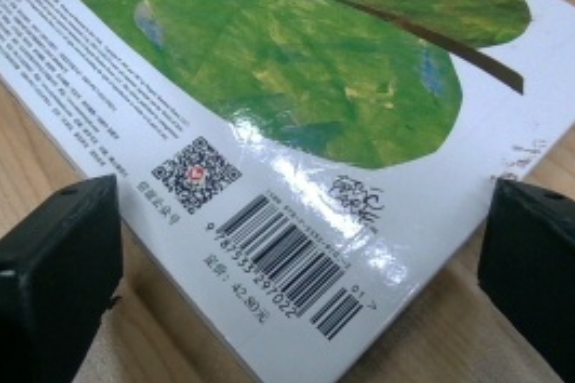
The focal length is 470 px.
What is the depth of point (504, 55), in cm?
12.0
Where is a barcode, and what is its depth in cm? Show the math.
Pixel: (273, 245)
Edges: (238, 214), (320, 294)
Span in pixels = √((320 - 238)² + (294 - 214)²) = 115 px
Actual span ≈ 2.4 cm
Depth = focal length · actual span / span in pixels = 470 · 2.4 / 115 = 9.8 cm
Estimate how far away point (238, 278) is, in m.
0.09
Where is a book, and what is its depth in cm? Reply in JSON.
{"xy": [308, 74], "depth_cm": 11.7}
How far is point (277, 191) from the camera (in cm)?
10.2
